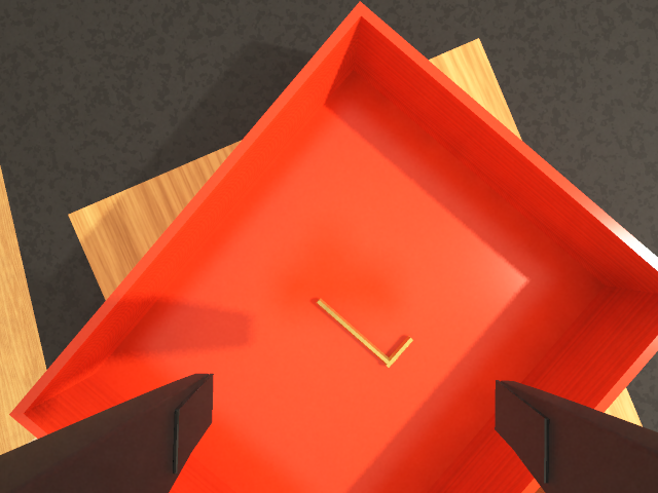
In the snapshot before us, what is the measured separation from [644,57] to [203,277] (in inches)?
12.68

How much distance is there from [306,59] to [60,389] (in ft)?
0.802

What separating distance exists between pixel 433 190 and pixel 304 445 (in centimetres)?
18.5

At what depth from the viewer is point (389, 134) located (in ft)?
0.616

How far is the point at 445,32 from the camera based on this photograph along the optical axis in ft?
0.625

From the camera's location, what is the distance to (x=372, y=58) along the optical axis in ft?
0.537

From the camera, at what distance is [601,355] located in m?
0.160

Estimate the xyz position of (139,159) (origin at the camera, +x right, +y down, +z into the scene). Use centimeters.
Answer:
(-12.4, -5.7, 19.1)

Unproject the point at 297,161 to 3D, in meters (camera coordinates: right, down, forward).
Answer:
(-0.020, -0.055, 0.188)

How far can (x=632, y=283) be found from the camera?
0.167 meters

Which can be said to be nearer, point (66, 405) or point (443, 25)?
point (66, 405)

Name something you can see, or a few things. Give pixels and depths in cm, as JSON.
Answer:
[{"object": "hex key", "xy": [363, 339], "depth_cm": 18.5}, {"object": "tray", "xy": [395, 259], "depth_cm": 18.8}]

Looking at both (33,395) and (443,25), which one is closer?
(33,395)

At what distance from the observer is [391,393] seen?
0.189 meters

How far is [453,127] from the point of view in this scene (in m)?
0.164

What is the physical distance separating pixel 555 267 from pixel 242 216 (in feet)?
0.674

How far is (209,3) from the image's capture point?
0.190 meters
